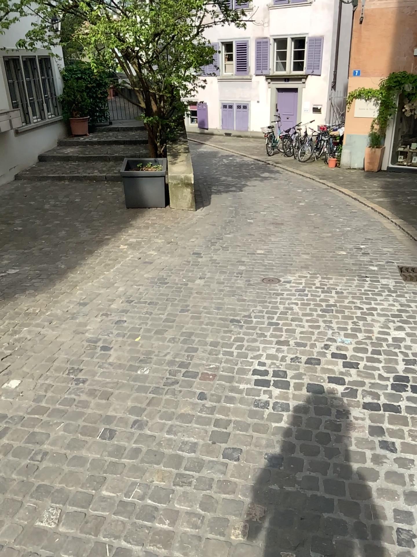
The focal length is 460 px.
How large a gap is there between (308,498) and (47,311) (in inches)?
102

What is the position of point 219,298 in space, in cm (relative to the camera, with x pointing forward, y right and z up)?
(395, 10, -22)

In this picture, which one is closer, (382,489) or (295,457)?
(382,489)

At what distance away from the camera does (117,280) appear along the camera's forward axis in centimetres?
438

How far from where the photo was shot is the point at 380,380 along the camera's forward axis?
2689 mm

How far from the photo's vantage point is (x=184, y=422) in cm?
240

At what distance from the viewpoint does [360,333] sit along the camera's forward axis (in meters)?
3.27

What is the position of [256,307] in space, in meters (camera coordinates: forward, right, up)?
(3.76, 0.40, -0.28)

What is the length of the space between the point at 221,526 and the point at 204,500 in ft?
0.49

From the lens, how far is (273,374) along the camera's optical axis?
280 centimetres

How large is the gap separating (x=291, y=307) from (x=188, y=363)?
1149 millimetres

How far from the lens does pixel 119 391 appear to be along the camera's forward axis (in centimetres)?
267

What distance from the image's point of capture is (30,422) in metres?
2.43

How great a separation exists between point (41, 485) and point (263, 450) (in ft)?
3.31

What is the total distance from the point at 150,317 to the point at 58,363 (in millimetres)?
847

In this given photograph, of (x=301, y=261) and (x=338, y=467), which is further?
(x=301, y=261)

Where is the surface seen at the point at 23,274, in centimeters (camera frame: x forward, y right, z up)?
(459, -183, -2)

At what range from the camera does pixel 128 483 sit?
2021 mm

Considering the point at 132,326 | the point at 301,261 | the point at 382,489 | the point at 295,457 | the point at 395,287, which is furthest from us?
the point at 301,261

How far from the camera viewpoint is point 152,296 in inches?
158

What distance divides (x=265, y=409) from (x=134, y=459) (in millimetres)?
741

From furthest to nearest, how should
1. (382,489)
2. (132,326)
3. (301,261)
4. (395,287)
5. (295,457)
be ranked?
(301,261) > (395,287) > (132,326) > (295,457) > (382,489)

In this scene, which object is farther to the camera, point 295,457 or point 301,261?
point 301,261
